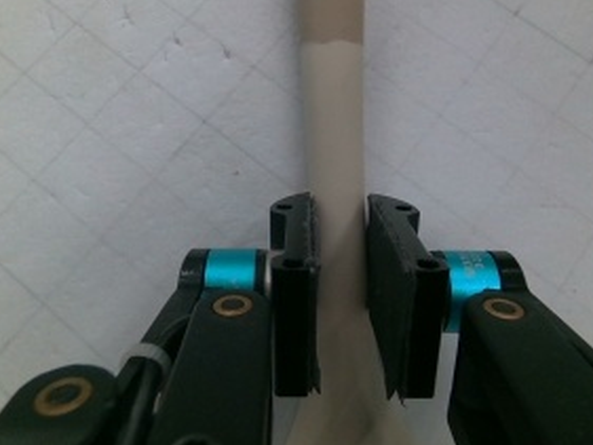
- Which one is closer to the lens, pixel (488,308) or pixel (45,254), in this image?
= pixel (488,308)
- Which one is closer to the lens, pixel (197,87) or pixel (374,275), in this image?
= pixel (374,275)
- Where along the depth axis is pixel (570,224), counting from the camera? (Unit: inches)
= 4.4
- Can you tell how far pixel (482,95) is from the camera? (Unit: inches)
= 4.7
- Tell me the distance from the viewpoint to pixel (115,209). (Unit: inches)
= 4.4
